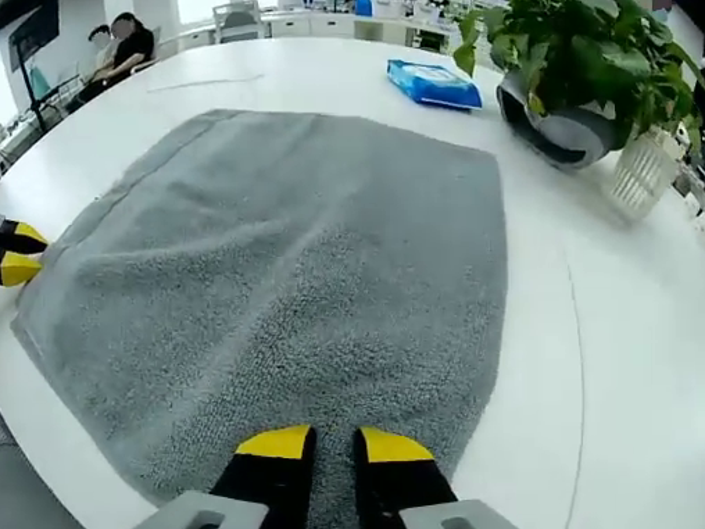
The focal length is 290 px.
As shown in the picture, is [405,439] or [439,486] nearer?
[439,486]

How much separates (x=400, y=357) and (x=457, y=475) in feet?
0.21

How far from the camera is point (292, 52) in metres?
0.60

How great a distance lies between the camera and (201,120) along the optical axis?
288 mm

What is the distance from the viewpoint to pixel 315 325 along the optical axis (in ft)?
0.42

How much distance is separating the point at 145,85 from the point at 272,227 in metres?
0.75

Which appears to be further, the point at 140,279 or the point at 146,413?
the point at 140,279

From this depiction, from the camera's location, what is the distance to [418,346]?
0.13 metres

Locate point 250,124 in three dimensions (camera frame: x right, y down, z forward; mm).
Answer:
(-103, -149, 269)

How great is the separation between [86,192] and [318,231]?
288mm

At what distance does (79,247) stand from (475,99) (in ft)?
1.64

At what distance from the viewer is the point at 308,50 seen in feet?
2.01

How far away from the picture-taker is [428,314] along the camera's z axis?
14.2 centimetres

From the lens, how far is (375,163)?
22.5 centimetres

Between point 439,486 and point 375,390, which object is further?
point 375,390

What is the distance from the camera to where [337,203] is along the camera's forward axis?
18.7 cm

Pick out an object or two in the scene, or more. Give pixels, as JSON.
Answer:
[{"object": "white table", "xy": [650, 340]}]

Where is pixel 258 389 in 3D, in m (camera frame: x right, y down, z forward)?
(-0.039, 0.052, 0.109)
